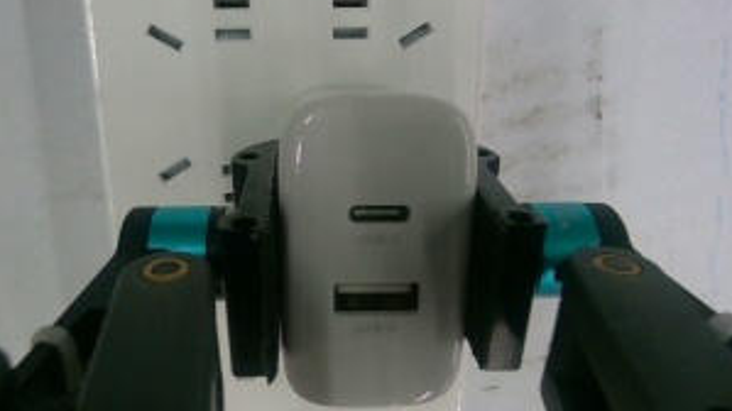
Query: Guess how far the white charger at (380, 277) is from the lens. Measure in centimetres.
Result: 8.9 centimetres
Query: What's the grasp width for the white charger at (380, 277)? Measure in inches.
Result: 1.2 inches
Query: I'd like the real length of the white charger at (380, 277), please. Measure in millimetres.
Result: 55 millimetres
